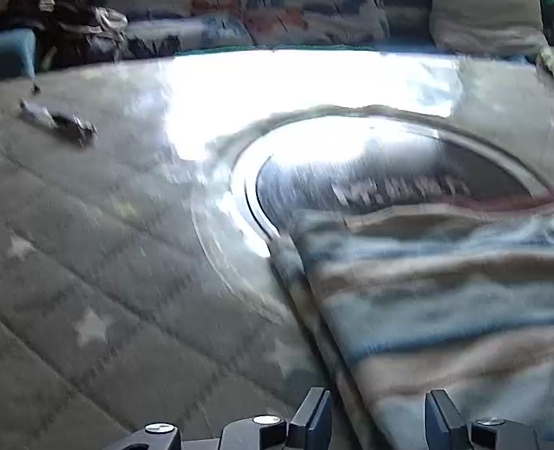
I'd like to know the distance between the surface at (x=385, y=118) and the surface at (x=23, y=296). Roughly is fine.
Answer:
About 14 in
Tell me if the surface at (x=47, y=249) is nearer to the camera than 20 in.
Answer:
Yes
What distance is the surface at (x=468, y=77) from the camera at? Roughly is fine.
Answer:
About 24 in
Depth ordering question: the surface at (x=23, y=296) in front of the surface at (x=494, y=409) relative to the camera?
Answer:
No
Along the viewing direction, how far away is the surface at (x=385, y=118)? Roughly is fine.
Answer:
About 19 in
What's the straight distance from the surface at (x=414, y=154) over to the surface at (x=47, y=249)? Roughly is fine.
Answer:
About 12 in
Depth of the surface at (x=270, y=161) from the viewer? Roughly is fine.
Answer:
About 16 in
